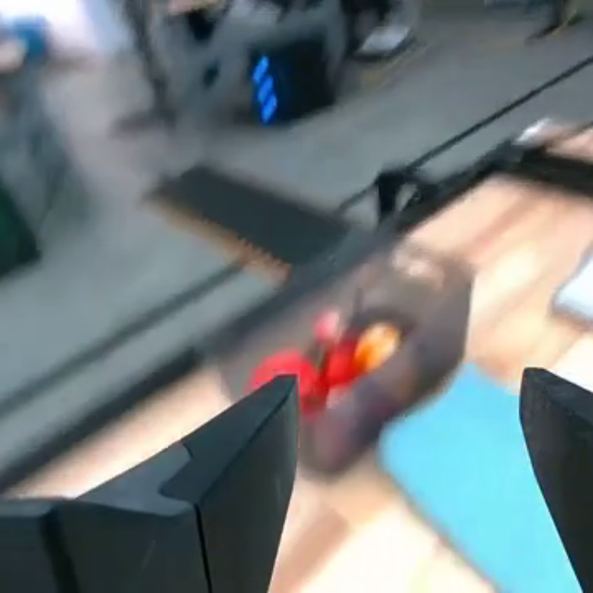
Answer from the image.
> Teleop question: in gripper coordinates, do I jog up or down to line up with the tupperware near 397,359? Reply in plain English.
Move the gripper down.
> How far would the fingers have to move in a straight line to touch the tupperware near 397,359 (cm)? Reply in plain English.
Around 27.0 centimetres, I'd say.
